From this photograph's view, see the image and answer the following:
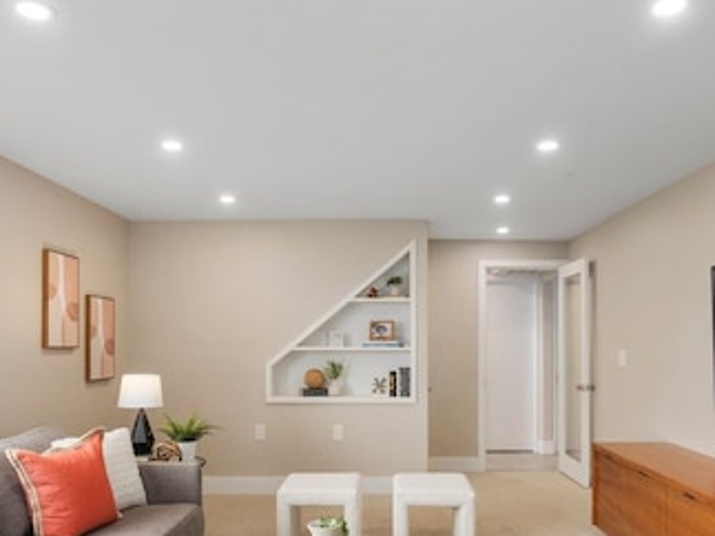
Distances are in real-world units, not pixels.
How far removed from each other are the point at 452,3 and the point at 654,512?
265cm

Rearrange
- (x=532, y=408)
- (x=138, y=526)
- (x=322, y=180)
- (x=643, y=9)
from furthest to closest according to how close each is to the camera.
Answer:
(x=532, y=408)
(x=322, y=180)
(x=138, y=526)
(x=643, y=9)

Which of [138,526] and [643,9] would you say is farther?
[138,526]

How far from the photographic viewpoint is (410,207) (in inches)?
180

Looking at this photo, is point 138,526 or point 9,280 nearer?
point 138,526

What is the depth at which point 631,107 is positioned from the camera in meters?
2.67

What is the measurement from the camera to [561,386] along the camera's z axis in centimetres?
570

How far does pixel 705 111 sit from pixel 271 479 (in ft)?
13.3

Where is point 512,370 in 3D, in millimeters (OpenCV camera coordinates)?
(1822, 1230, 6532)

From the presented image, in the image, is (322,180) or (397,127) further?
(322,180)

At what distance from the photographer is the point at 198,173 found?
375 cm

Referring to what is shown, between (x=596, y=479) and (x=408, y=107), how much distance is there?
267cm

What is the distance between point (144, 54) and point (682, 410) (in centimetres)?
354

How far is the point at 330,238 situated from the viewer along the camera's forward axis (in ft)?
16.6

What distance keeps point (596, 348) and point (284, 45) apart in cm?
395

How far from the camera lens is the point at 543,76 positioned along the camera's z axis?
240 centimetres

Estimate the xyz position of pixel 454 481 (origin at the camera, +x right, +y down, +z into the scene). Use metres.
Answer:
(0.60, 1.33, 3.36)

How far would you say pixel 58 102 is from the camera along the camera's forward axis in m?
2.72

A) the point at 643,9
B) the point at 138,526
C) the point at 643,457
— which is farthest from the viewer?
the point at 643,457

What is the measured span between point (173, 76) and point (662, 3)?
1792 mm

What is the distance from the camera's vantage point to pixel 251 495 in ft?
15.5

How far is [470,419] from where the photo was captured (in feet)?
18.3

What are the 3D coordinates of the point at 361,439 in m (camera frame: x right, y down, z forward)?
(0.04, 1.50, 4.77)
